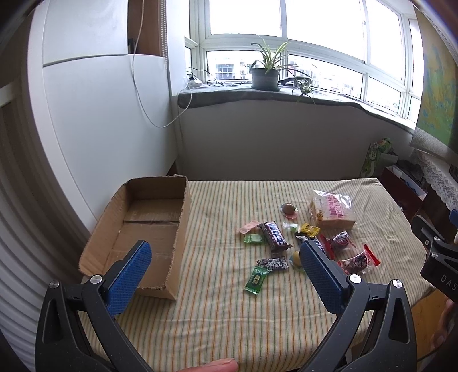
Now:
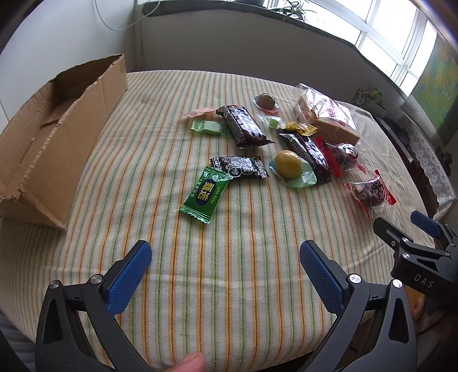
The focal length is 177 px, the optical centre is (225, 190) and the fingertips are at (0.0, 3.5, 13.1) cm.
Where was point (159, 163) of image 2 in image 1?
[229, 264]
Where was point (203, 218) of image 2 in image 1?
[255, 292]
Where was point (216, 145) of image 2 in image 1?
[259, 251]
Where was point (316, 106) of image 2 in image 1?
[321, 209]
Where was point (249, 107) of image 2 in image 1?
[278, 216]
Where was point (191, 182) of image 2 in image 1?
[248, 275]
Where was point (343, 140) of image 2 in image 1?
[342, 226]
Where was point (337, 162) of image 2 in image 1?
[332, 249]
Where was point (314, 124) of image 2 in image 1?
[319, 225]
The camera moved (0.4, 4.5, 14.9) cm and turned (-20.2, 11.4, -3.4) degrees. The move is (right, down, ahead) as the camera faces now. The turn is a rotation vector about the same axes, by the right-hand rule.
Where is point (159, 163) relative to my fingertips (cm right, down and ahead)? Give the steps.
In image 1: (229, 264)
Lens distortion: too large to triangulate
Depth by eye ≈ 15.0 cm
Right of the camera ≈ -6.0 cm
Down from the camera ≈ -2.5 cm
Offset = (right, down, depth) - fingertips = (-6.0, -2.5, 15.0) - (0.0, 3.5, 13.1) = (-6.0, -6.0, 1.9) cm
Between the fingers? no
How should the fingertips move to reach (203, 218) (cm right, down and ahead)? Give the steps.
In image 1: (255, 292)
Lens distortion: too large to triangulate
Depth by eye ≈ 12.7 cm
Right of the camera = (x - centre x) · depth / focal length = (203 - 225) · 12.7 / 177 = -1.6 cm
Down from the camera = (y - centre y) · depth / focal length = (218 - 190) · 12.7 / 177 = 2.0 cm
Offset = (right, down, depth) - fingertips = (-1.6, 2.0, 12.7) - (0.0, 3.5, 13.1) = (-1.6, -1.5, -0.4) cm
Between the fingers? maybe
